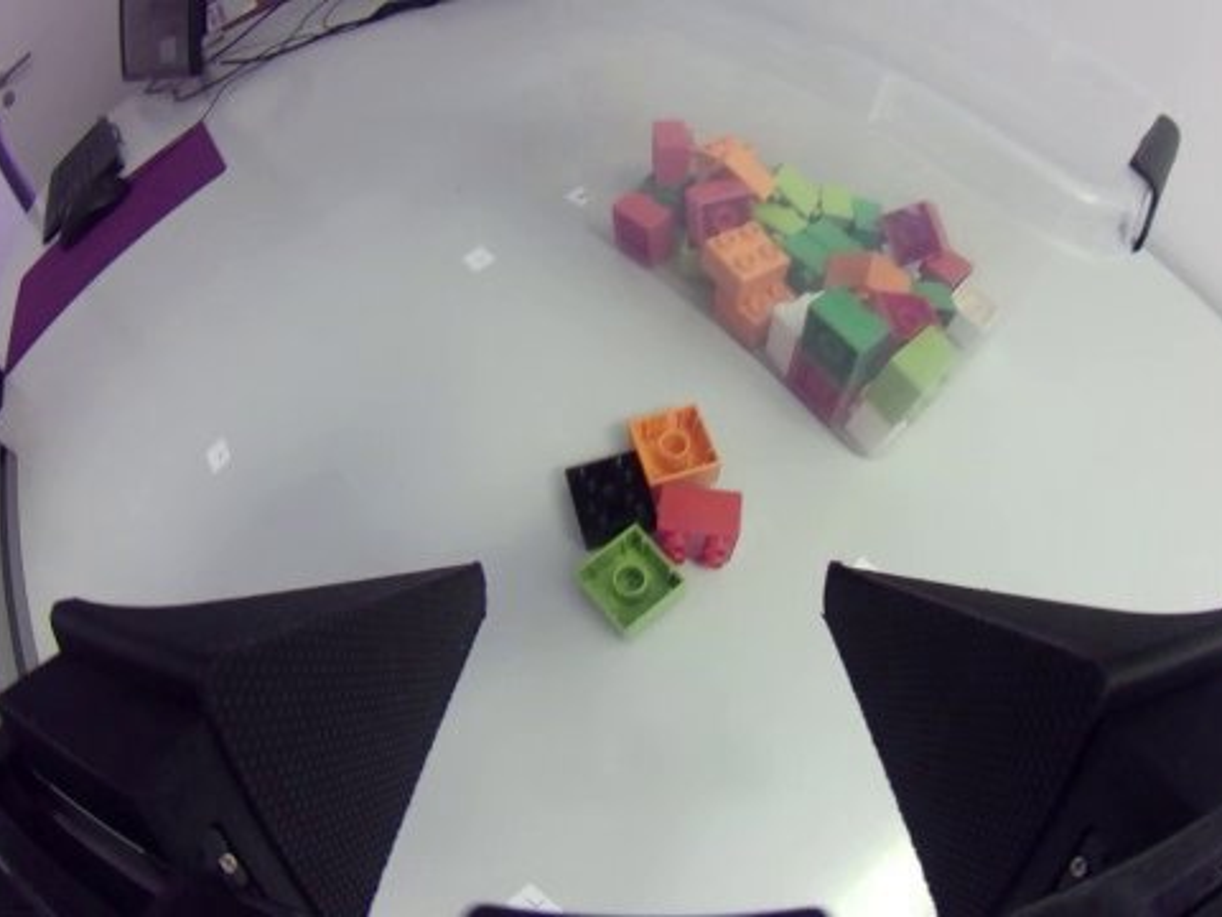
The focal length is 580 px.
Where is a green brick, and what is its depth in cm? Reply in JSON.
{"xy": [630, 582], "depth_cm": 22.3}
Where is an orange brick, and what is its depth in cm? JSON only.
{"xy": [744, 258], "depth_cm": 23.3}
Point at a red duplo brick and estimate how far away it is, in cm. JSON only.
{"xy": [642, 220], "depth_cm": 28.2}
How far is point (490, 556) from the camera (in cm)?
24.0
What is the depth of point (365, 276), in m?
0.332
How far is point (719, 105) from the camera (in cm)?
17.3
